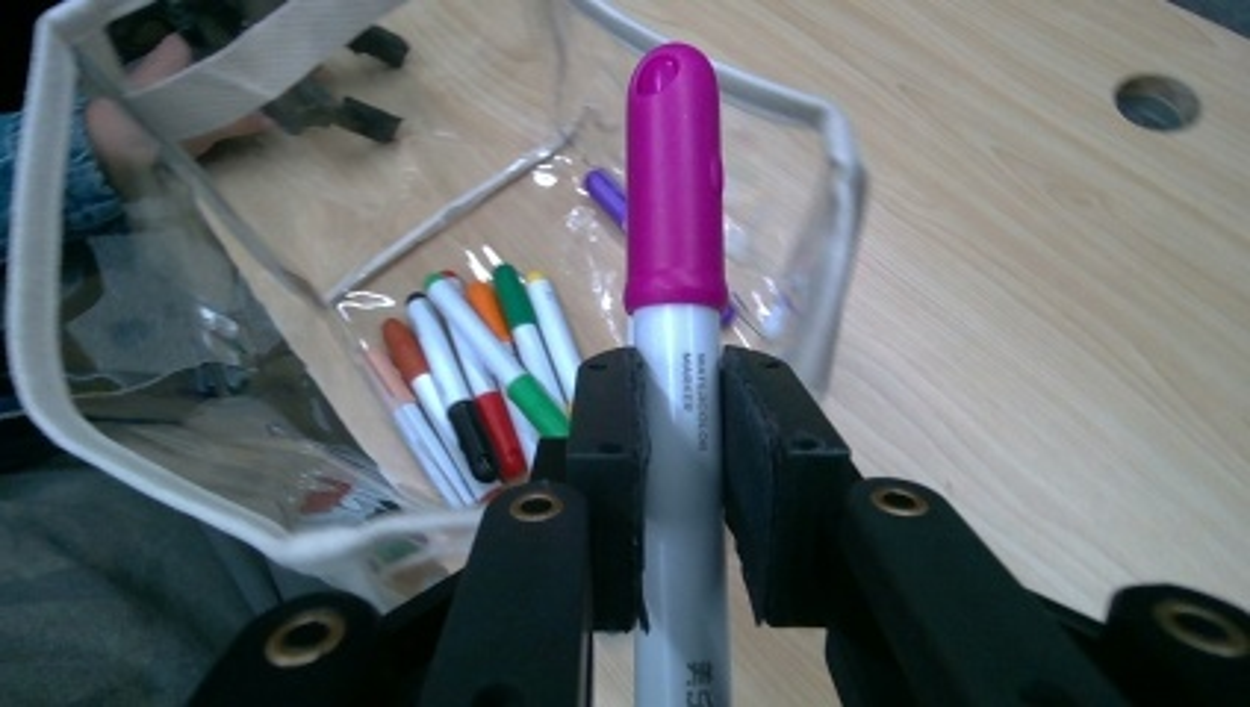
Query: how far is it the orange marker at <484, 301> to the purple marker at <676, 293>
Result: About 26.1 cm
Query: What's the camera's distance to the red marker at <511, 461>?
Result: About 33.5 cm
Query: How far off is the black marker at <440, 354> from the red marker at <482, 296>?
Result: About 4.3 cm
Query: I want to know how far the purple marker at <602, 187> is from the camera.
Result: About 40.1 cm
